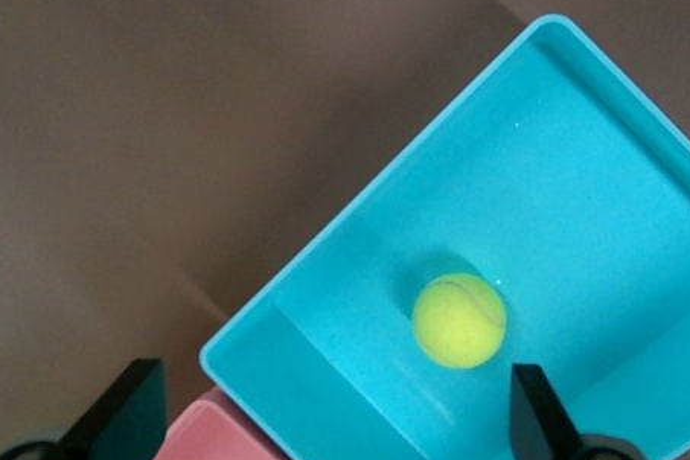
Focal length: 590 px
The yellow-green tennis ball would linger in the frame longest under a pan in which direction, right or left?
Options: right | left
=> right
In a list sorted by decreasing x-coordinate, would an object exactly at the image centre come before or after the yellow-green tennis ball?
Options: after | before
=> after
